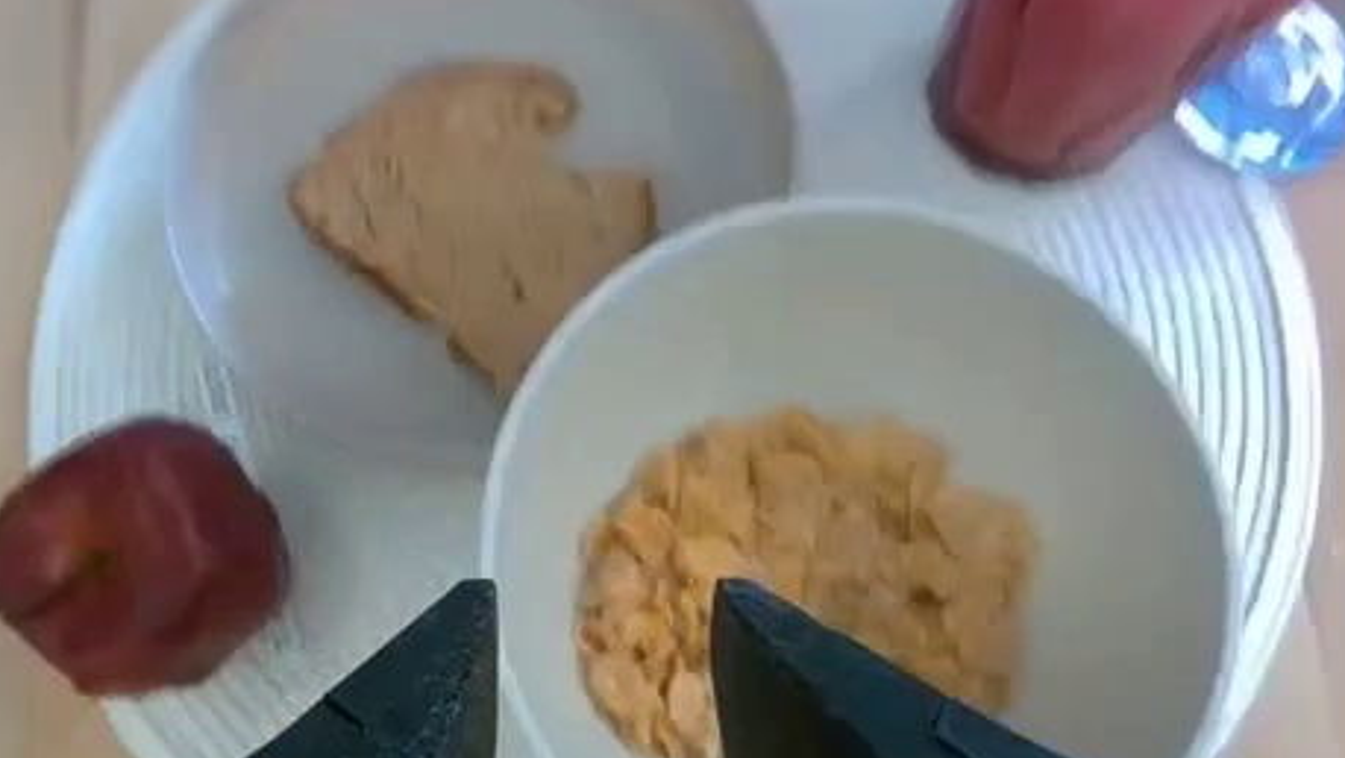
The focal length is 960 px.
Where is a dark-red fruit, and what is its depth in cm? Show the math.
Location: (130, 556)
Opposite edges: (34, 648), (243, 467)
Size in pixels = sqrt((243 - 34)^2 + (648 - 467)^2) = 276 px
Actual size: about 5.8 cm
Depth = focal length * actual size / size in pixels = 960 * 5.8 / 276 = 20.2 cm
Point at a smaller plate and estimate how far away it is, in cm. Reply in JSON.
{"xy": [262, 121], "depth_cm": 30.0}
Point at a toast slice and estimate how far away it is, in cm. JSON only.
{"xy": [468, 195], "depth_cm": 28.0}
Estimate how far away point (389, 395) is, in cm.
28.0
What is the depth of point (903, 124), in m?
0.288
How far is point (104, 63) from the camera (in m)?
0.315
